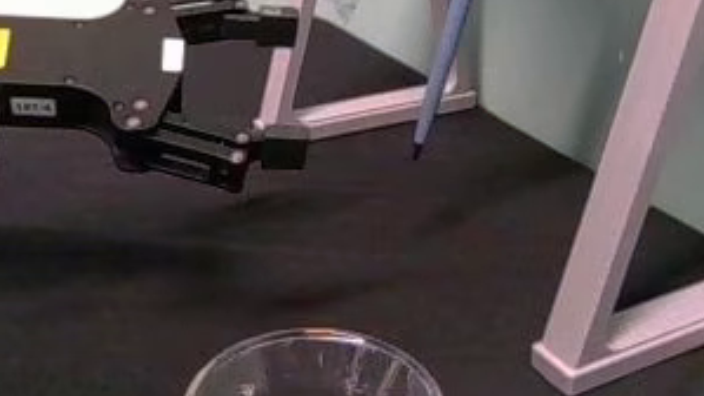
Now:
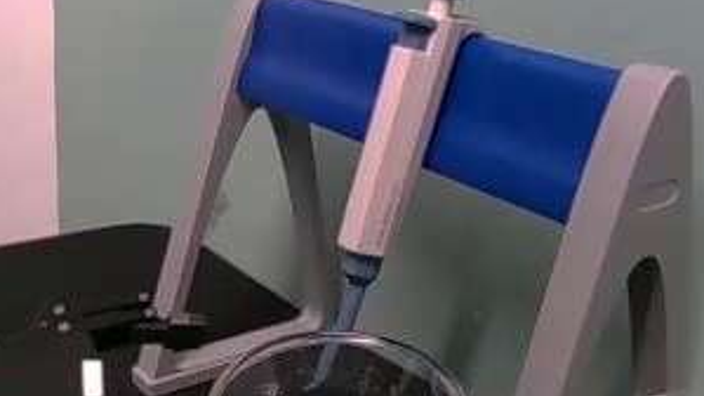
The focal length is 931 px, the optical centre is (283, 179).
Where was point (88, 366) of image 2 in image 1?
[169, 44]
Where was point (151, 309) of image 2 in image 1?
[243, 2]
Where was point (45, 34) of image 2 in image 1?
out of view
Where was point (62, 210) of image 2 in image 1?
hidden
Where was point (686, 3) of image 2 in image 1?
out of view
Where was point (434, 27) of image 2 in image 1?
out of view
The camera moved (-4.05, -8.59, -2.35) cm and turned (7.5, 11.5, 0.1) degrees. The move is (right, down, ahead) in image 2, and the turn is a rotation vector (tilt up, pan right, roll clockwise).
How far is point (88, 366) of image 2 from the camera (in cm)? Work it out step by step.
Same point in image 1: (169, 44)
Lens distortion: small
With the camera's turn undone = (169, 44) rotated by (-7.5, -11.5, -0.1) degrees = (-26, 164)
Shift in y = 164 - 366 = -202 px
Pixels from centre = 164 - 179 = -15 px
Depth = (focal length * move down - pixels from centre * move ahead) / shift = (931 * (-8.59) - (-15) * (-2.35)) / (-202) = (-7997.29 - 35.25) / (-202) = -8032.54 / (-202) = 39.8 cm
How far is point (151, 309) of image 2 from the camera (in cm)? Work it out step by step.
Same point in image 1: (243, 2)
Lens distortion: small
With the camera's turn undone = (243, 2) rotated by (-7.5, -11.5, -0.1) degrees = (53, 123)
Shift in y = 123 - 309 = -186 px
Pixels from centre = 123 - 179 = -56 px
Depth = (focal length * move down - pixels from centre * move ahead) / shift = (931 * (-8.59) - (-56) * (-2.35)) / (-186) = (-7997.29 - 131.6) / (-186) = -8128.89 / (-186) = 43.7 cm
